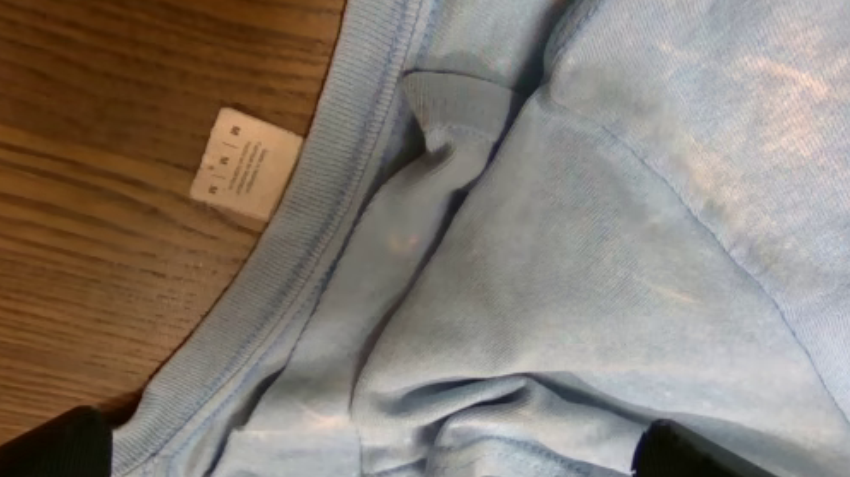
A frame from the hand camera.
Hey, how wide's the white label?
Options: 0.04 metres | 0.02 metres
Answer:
0.02 metres
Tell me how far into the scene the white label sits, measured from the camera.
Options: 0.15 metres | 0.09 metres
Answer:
0.15 metres
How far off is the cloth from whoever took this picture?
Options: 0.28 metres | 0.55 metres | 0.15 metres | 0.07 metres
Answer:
0.15 metres
